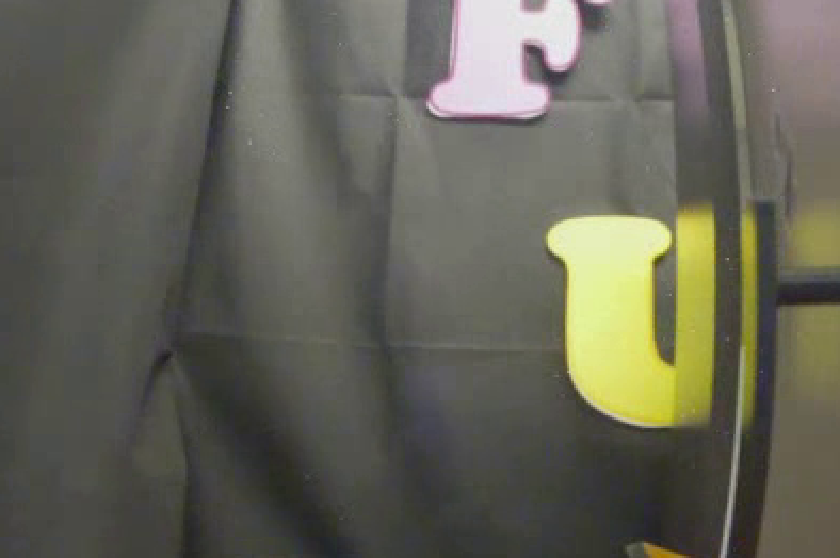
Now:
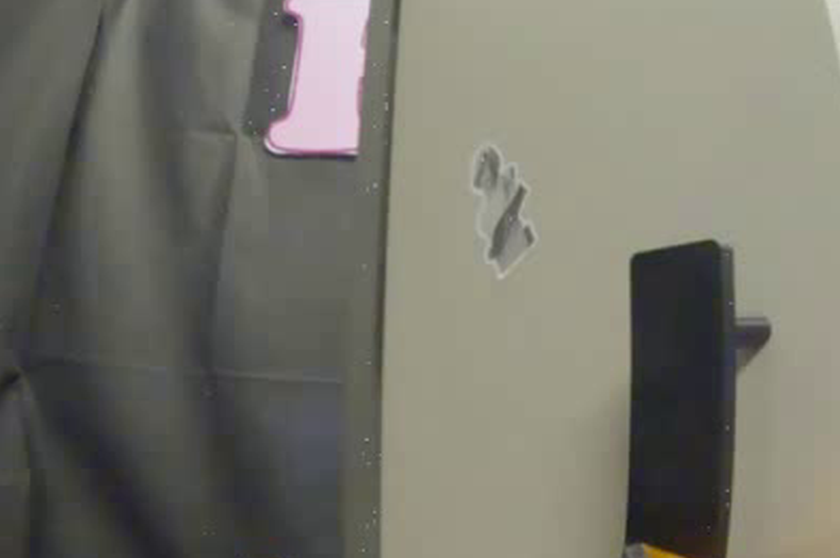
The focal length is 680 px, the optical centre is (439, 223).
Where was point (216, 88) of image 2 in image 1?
[370, 50]
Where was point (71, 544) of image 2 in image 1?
[231, 536]
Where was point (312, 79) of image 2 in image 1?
[471, 42]
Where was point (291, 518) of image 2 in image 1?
[472, 497]
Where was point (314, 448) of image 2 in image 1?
[498, 420]
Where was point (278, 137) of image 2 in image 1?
[440, 100]
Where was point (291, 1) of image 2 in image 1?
out of view
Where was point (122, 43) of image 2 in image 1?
[262, 5]
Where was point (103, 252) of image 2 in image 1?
[261, 222]
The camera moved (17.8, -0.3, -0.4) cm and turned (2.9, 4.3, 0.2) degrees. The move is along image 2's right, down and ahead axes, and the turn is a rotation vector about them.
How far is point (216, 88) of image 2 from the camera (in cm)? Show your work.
Same point in image 1: (370, 50)
Lens distortion: too large to triangulate
Depth ≈ 104.9 cm
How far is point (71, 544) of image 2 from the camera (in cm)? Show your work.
Same point in image 1: (231, 536)
Lens distortion: too large to triangulate
Depth ≈ 79.7 cm
